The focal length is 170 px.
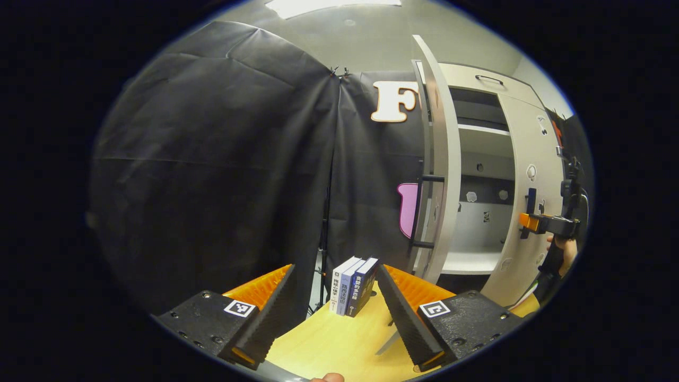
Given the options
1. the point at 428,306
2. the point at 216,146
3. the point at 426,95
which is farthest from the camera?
the point at 426,95

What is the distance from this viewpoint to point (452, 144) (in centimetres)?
14.6

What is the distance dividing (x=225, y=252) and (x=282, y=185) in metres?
0.31

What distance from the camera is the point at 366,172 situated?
776 millimetres

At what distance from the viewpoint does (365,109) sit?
30.20 inches

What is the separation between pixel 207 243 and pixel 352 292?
0.52 metres

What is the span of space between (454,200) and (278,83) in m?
0.61

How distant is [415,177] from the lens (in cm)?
69.5

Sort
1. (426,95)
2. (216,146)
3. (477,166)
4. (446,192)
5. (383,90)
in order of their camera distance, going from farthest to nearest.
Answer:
(383,90), (477,166), (426,95), (216,146), (446,192)

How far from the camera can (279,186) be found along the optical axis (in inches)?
21.24

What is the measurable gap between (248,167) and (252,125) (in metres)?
0.14

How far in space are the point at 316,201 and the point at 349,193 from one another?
0.17 metres

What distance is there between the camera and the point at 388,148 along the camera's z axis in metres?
0.73

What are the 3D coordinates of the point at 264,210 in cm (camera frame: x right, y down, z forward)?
(-23.5, 6.3, 49.9)

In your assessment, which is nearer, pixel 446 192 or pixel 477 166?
pixel 446 192

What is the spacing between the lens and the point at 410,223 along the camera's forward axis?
714 mm

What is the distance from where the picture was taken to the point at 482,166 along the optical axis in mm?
494

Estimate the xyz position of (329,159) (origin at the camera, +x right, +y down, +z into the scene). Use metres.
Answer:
(-0.040, -0.175, 0.755)

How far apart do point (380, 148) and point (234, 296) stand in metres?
0.79

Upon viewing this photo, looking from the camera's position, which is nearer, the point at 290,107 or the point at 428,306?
the point at 428,306

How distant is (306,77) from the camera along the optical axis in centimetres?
55.4

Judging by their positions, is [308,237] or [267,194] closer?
[267,194]

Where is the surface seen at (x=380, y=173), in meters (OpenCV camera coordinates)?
(0.190, -0.102, 0.755)
